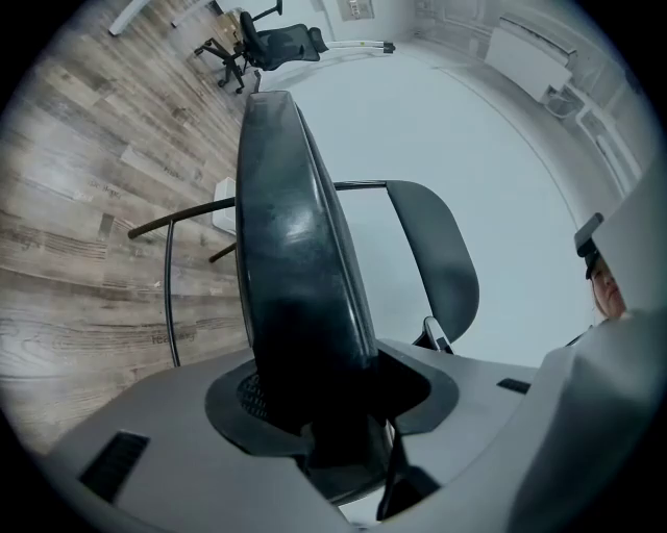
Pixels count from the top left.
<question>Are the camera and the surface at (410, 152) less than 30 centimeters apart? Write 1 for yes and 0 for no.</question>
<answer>0</answer>
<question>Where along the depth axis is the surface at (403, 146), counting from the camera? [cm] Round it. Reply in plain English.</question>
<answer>75 centimeters, roughly.</answer>
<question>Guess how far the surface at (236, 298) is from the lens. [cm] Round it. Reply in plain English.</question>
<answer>The camera is 75 centimeters from the surface at (236, 298).</answer>
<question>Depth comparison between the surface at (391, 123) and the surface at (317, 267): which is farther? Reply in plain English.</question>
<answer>It would be the surface at (391, 123).</answer>
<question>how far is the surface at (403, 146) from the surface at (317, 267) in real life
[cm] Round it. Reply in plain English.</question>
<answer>I'd say 105 centimeters.</answer>
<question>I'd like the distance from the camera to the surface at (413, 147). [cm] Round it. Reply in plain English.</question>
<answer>Maybe 73 centimeters.</answer>
